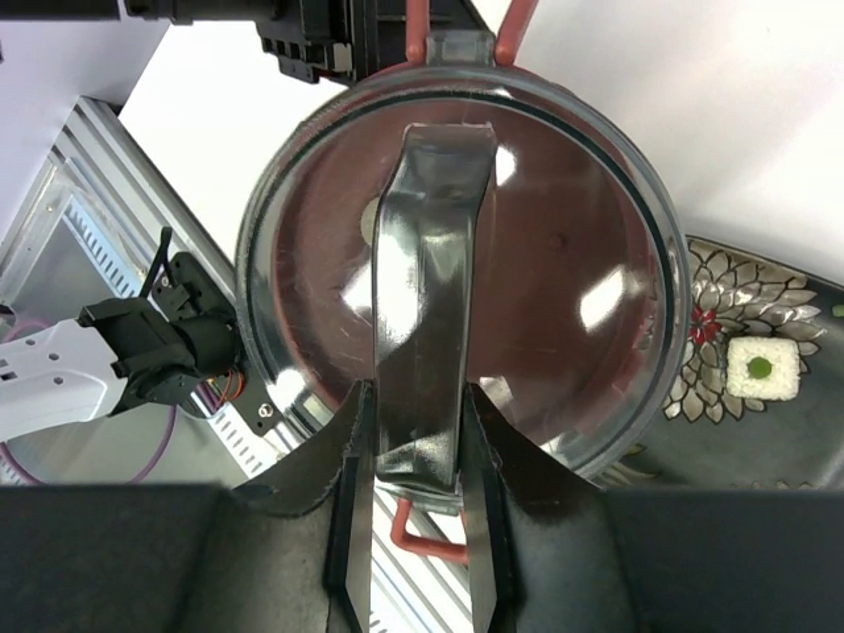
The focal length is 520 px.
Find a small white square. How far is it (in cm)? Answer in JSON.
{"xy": [752, 355], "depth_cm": 32.9}
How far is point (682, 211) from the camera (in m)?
0.358
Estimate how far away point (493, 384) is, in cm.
17.9
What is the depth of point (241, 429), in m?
0.536
